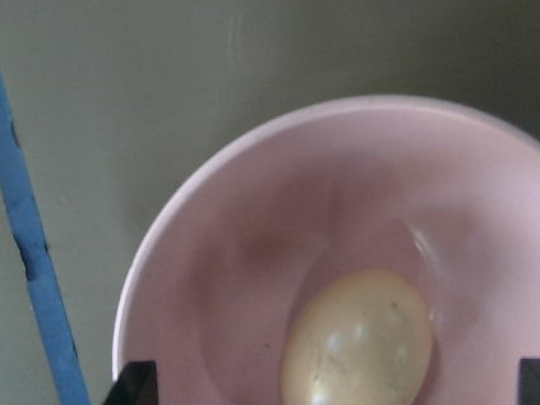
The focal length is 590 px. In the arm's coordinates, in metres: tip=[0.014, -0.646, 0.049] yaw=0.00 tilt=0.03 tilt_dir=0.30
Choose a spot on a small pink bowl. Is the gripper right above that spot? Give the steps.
Small pink bowl: at (421, 188)
Going straight down, the gripper lands at: (327, 346)
Error right in the picture: about 0.031 m
Error up in the picture: about 0.046 m
Picture right, in the arm's axes = (cos(yaw), sin(yaw)) = (cos(0.00), sin(0.00)) = (1.000, 0.000)
Picture up, in the arm's axes = (-sin(yaw), cos(yaw)) = (0.000, 1.000)
Move = error right * picture right + error up * picture up = 0.031 * (1.000, 0.000) + 0.046 * (0.000, 1.000) = (0.031, 0.046) m
Target = tip + move = (0.014, -0.646) + (0.031, 0.046) = (0.045, -0.600) m
Length of the move = sqrt(0.031^2 + 0.046^2) = 0.055 m
Lined up (within 0.02 m)? 0.055 >= 0.02, so no
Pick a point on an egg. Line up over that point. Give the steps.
Egg: at (356, 351)
Going straight down, the gripper lands at: (327, 346)
Error right in the picture: about 0.009 m
Error up in the picture: about -0.001 m
Picture right, in the arm's axes = (cos(yaw), sin(yaw)) = (cos(0.00), sin(0.00)) = (1.000, 0.000)
Picture up, in the arm's axes = (-sin(yaw), cos(yaw)) = (0.000, 1.000)
Move = error right * picture right + error up * picture up = 0.009 * (1.000, 0.000) + (-0.001) * (0.000, 1.000) = (0.009, -0.001) m
Target = tip + move = (0.014, -0.646) + (0.009, -0.001) = (0.023, -0.647) m
Length of the move = sqrt(0.009^2 + (-0.001)^2) = 0.009 m
Lined up already (within 0.02 m)? 0.009 < 0.02, so yes
